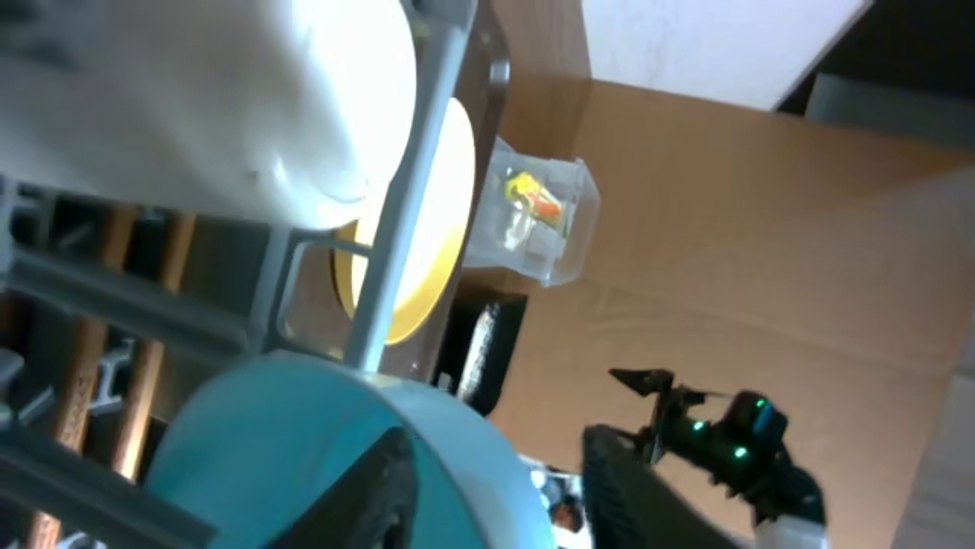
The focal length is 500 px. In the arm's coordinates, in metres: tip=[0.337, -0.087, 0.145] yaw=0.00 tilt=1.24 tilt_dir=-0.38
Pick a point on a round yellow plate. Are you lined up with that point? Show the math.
Round yellow plate: at (445, 211)
Where the gripper would land if lowered straight down: left of the image
Offset right in the image ≈ 0.265 m
Offset up in the image ≈ -0.184 m
Image right, in the arm's axes = (cos(yaw), sin(yaw)) = (cos(0.00), sin(0.00)) = (1.000, 0.000)
Image up, in the arm's axes = (-sin(yaw), cos(yaw)) = (0.000, 1.000)
Move = offset right * image right + offset up * image up = 0.265 * (1.000, 0.000) + (-0.184) * (0.000, 1.000) = (0.265, -0.184) m
New position = tip + move = (0.337, -0.087) + (0.265, -0.184) = (0.602, -0.271) m
Distance to move = sqrt(0.265^2 + (-0.184)^2) = 0.323 m
Lined up (within 0.02 m)? 0.323 >= 0.02, so no
